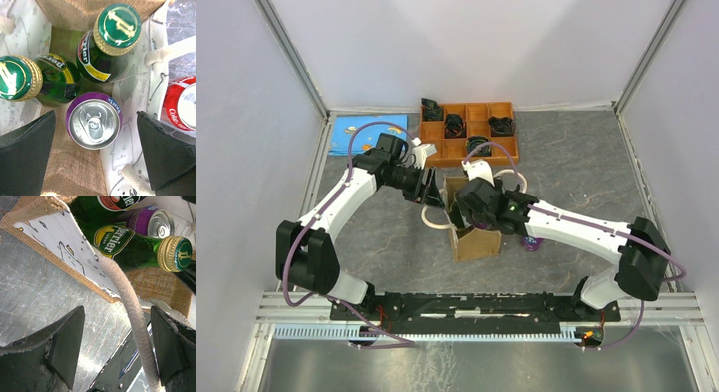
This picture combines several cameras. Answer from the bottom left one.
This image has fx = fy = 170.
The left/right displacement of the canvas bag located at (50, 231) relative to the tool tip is 5.6 cm left.
